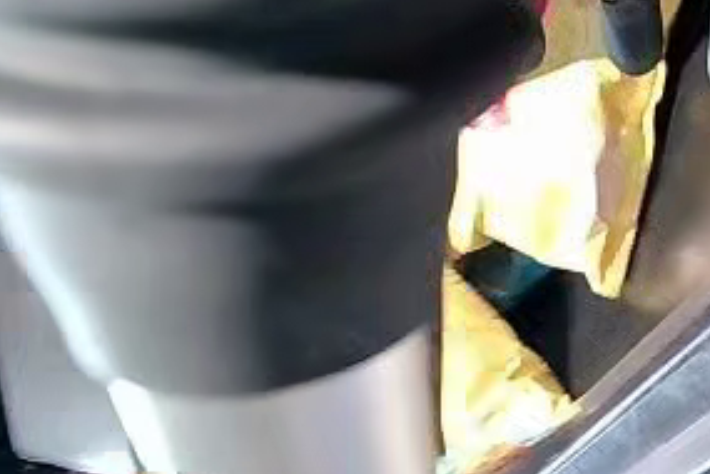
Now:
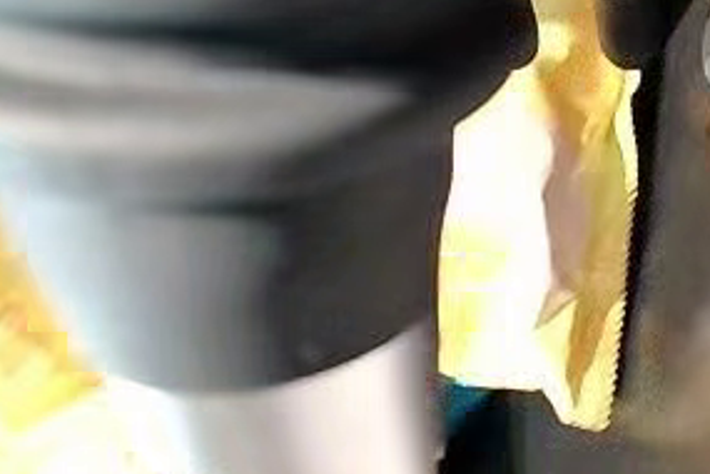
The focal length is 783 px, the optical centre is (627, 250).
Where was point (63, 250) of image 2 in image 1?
on the gripper
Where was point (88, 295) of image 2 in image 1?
on the gripper
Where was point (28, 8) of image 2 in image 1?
on the gripper
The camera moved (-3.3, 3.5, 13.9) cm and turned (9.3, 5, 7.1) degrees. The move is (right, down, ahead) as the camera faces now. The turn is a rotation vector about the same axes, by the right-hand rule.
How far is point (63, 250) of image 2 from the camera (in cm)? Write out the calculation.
Same point in image 1: it moves with the camera, so can't triangulate
Estimated depth ≈ 6.5 cm
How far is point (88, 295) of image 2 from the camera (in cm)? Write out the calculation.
Same point in image 1: it moves with the camera, so can't triangulate
Estimated depth ≈ 6.8 cm
